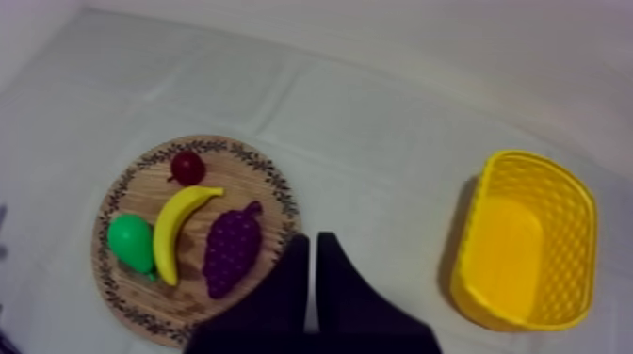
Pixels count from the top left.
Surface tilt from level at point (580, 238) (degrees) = 77 deg
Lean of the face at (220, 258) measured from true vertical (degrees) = 78 deg
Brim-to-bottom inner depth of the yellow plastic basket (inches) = 4.2 inches
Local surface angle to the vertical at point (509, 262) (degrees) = 88 deg
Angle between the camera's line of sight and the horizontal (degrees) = 62 deg
